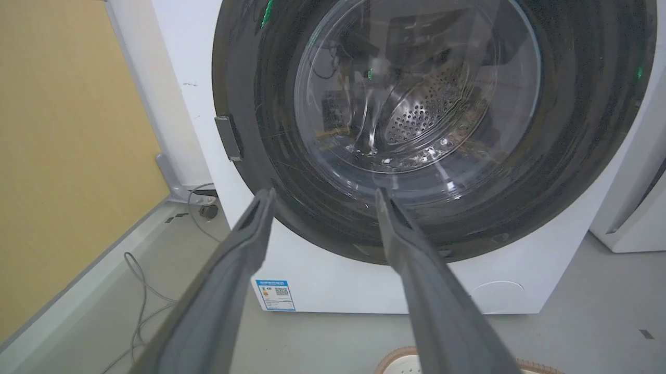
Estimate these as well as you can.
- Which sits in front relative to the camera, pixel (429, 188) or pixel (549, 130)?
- Pixel (549, 130), it seems.
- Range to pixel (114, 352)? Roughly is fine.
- Estimated at 57cm.
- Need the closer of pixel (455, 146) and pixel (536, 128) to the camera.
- Pixel (536, 128) is closer.
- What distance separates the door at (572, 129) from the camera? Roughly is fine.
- I'd say 28cm.
